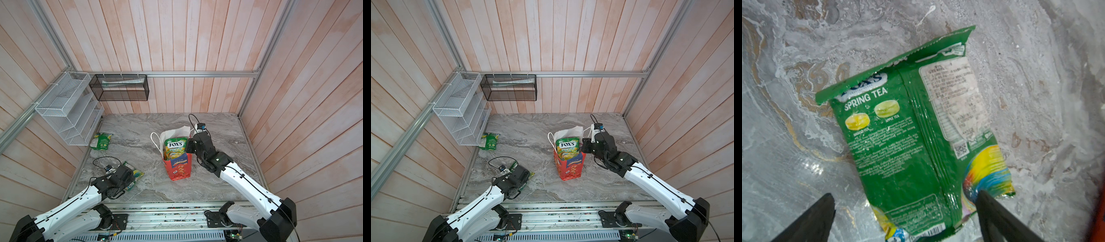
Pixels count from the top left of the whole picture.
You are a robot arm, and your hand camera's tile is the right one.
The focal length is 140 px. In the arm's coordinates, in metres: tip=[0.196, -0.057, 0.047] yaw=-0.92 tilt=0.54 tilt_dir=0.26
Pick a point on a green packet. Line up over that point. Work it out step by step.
Green packet: pixel (903, 129)
Going straight down, the gripper lands at: (900, 192)
Offset right in the picture ~ 0.004 m
Offset up in the picture ~ 0.043 m
Picture right, in the arm's axes = (cos(yaw), sin(yaw)) = (cos(-0.92), sin(-0.92)) = (0.606, -0.796)
Picture up, in the arm's axes = (-sin(yaw), cos(yaw)) = (0.796, 0.606)
Move = offset right * picture right + offset up * picture up = 0.004 * (0.606, -0.796) + 0.043 * (0.796, 0.606) = (0.037, 0.023) m
Goal = tip + move = (0.196, -0.057) + (0.037, 0.023) = (0.233, -0.034) m
Length of the move = sqrt(0.037**2 + 0.023**2) = 0.044 m
Lined up before the move (within 0.02 m)? 0.044 >= 0.02, so no
